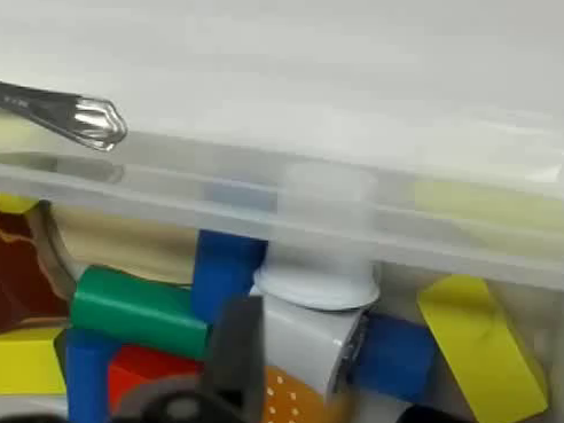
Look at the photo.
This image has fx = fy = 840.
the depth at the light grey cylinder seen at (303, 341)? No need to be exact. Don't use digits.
thirty-three centimetres
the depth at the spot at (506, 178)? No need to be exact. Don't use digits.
thirty-three centimetres
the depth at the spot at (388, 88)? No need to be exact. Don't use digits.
thirty-three centimetres
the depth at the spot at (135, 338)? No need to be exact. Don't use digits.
thirty-seven centimetres
